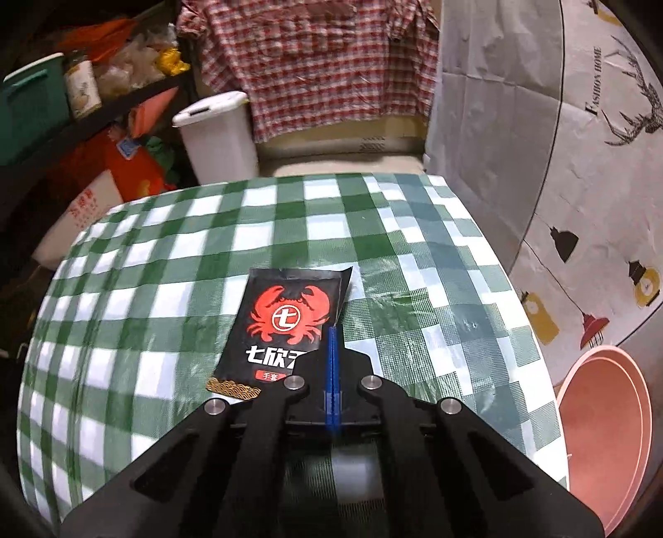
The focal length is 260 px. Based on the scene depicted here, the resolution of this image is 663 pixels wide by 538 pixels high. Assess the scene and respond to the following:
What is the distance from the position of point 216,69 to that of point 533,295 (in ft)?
3.539

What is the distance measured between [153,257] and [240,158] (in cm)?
57.8

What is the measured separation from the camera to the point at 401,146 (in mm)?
956

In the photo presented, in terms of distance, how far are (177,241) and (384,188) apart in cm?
20.2

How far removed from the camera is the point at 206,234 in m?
0.204

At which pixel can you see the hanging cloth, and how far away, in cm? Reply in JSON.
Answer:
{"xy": [315, 70], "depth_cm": 63.1}

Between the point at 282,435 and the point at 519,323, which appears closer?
the point at 282,435

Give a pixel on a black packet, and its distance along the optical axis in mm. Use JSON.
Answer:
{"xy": [286, 323], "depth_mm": 143}

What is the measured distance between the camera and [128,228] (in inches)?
8.70

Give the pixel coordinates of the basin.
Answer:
(601,414)

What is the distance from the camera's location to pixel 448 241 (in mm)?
188

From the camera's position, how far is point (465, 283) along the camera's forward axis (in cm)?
16.0

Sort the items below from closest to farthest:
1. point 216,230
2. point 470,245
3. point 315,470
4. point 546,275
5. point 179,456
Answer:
point 179,456
point 315,470
point 470,245
point 216,230
point 546,275

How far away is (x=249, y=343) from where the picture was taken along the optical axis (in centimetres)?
13.7

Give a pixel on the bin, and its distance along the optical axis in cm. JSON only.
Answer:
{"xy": [216, 132], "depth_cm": 56.1}

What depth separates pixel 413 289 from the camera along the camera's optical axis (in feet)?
0.519

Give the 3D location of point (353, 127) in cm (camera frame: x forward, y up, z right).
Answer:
(85.9, 55.1, 8.5)

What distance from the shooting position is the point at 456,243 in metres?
0.188

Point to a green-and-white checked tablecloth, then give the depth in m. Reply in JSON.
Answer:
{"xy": [187, 256], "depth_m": 0.187}

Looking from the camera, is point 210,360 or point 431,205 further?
point 431,205

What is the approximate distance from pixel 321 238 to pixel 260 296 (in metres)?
0.067

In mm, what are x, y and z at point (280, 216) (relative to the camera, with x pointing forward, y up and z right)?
(214, 48, -44)
